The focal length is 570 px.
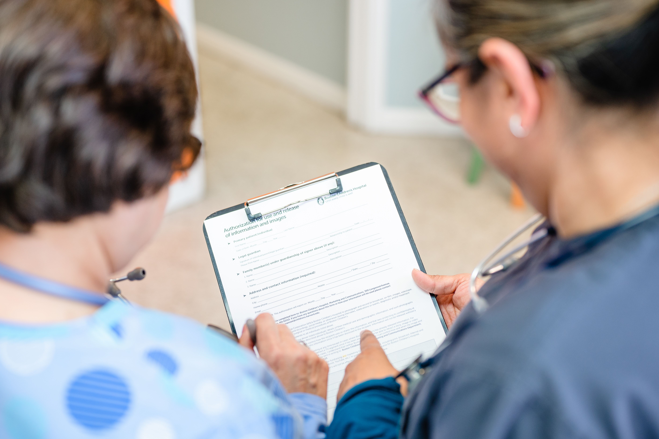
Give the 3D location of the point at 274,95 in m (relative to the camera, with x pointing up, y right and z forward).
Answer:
(0.69, -0.30, 3.15)

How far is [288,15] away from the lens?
9.81 feet

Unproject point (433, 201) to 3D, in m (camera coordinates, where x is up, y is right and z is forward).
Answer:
(0.07, 0.42, 2.32)

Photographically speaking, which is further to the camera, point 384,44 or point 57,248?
point 384,44

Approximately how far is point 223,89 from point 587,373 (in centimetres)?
299

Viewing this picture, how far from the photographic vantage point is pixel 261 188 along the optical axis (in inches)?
93.7

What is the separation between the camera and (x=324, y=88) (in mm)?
3023

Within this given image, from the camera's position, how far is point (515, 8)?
496mm

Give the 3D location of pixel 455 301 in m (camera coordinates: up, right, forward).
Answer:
(-0.13, 0.21, 0.93)

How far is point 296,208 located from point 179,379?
0.41m

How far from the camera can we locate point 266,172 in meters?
2.50

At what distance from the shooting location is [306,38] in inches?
118

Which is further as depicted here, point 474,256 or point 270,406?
point 474,256

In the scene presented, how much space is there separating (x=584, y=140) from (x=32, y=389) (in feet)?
1.71

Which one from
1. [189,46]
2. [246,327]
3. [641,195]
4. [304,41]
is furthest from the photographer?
[304,41]

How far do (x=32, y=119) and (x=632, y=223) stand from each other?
52 centimetres

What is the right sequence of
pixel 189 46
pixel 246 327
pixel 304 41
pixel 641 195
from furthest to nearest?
pixel 304 41 → pixel 189 46 → pixel 246 327 → pixel 641 195

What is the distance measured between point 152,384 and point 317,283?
0.40 m

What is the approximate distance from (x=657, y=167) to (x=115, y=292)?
0.66 meters

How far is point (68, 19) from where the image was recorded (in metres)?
0.47

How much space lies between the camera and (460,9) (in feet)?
1.78

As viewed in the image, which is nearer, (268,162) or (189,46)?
(189,46)

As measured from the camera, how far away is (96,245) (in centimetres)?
57
